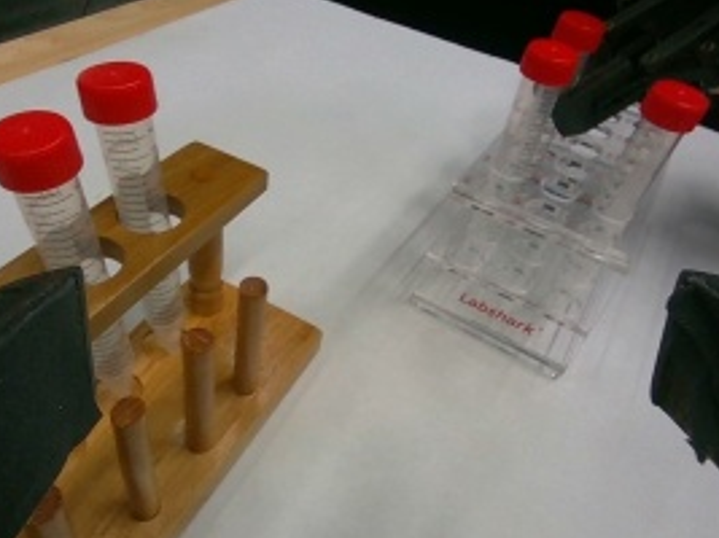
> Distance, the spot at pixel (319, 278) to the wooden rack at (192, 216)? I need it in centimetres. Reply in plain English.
12.0 centimeters or so.
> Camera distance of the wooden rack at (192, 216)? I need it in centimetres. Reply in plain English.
19.2 centimeters or so.
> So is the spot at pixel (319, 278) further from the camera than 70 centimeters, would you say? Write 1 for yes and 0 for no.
0
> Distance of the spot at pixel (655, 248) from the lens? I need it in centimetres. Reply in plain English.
Looks like 37.3 centimeters.
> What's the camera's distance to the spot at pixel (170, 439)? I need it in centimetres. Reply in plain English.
Roughly 20.8 centimeters from the viewpoint.
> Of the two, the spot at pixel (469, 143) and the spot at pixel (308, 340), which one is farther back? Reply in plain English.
It's the spot at pixel (469, 143).
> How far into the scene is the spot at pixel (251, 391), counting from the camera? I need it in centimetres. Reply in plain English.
About 22.7 centimeters.
